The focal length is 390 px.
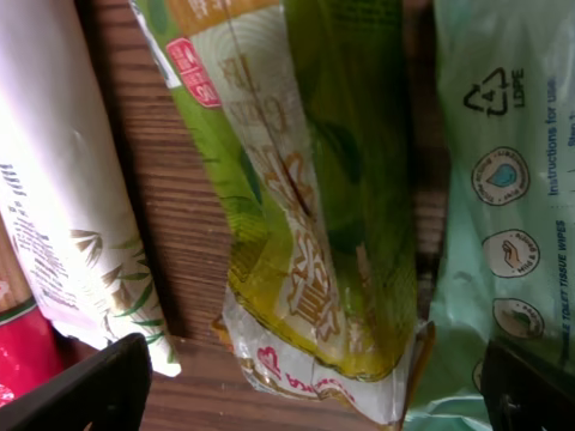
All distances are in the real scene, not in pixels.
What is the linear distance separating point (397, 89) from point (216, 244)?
0.283 feet

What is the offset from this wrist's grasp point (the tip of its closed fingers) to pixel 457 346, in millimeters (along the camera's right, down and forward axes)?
(40, 2, 9)

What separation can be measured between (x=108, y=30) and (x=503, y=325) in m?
0.147

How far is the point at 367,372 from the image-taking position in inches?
3.25

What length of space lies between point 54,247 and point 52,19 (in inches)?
2.65

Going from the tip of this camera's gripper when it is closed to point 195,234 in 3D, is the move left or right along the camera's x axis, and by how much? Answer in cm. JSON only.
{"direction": "left", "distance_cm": 4.0}

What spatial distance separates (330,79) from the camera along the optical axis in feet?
0.213

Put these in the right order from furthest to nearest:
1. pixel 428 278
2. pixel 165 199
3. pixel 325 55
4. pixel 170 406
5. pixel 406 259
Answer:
pixel 170 406, pixel 165 199, pixel 428 278, pixel 406 259, pixel 325 55

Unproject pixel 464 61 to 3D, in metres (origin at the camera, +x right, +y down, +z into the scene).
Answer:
(0.035, -0.030, 0.074)

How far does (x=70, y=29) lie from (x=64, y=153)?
36mm

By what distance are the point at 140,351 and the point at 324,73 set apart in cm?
7.5

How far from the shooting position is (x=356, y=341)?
0.079 meters

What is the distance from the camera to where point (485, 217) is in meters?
0.084

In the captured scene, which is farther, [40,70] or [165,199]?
[165,199]

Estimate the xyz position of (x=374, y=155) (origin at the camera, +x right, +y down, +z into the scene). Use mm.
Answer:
(18, -12, 79)

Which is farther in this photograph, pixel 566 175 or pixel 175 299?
pixel 175 299

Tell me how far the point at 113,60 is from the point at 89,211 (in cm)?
5.1

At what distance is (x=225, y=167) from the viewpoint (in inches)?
4.13

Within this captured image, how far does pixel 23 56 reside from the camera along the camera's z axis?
0.106 metres

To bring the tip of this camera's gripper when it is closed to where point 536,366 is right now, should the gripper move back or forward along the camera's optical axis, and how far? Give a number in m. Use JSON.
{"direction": "back", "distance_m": 0.023}

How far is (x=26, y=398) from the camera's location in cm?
6.6

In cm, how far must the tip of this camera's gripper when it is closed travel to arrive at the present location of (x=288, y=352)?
0.6

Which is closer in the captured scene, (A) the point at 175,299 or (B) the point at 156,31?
(B) the point at 156,31

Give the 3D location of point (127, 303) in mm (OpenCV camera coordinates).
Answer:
(-56, 31, 142)

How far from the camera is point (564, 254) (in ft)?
0.259

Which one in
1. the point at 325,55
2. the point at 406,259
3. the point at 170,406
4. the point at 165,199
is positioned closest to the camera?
the point at 325,55

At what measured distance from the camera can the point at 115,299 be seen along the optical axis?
0.456 ft
